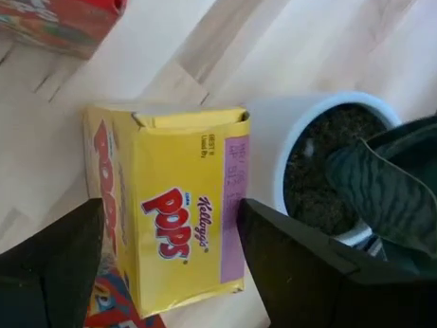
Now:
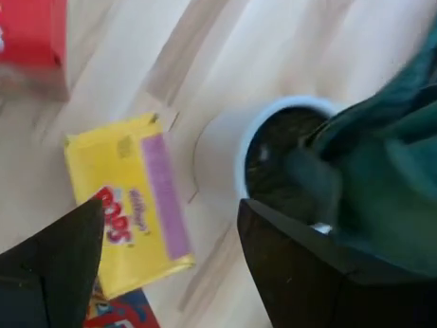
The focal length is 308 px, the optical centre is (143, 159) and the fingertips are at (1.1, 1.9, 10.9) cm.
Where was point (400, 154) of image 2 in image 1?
out of view
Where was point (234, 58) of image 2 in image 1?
[277, 44]
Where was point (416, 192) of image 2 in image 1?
out of view
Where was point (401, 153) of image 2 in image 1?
out of view
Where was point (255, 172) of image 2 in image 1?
[294, 167]
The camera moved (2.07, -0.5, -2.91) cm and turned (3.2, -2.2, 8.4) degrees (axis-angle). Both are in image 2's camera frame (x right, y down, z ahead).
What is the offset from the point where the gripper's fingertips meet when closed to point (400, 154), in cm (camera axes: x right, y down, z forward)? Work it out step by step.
Match in image 1: out of view, so can't triangulate
Depth by eye: about 12.5 cm
Right of the camera: about 10.6 cm
Down from the camera: about -0.2 cm
From the fingertips = (right, down, depth) - fingertips = (10.6, -0.2, 12.5) - (1.1, 1.9, 10.9) = (9.5, -2.1, 1.6) cm
Is that point where the fingertips would close? no
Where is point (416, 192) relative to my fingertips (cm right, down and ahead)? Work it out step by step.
Match in image 1: out of view, so can't triangulate
Depth by eye: about 12.0 cm
Right of the camera: about 10.8 cm
Down from the camera: about 1.3 cm
From the fingertips = (right, down, depth) - fingertips = (10.8, 1.3, 12.0) - (1.1, 1.9, 10.9) = (9.7, -0.6, 1.1) cm
Is that point where the fingertips would close? no
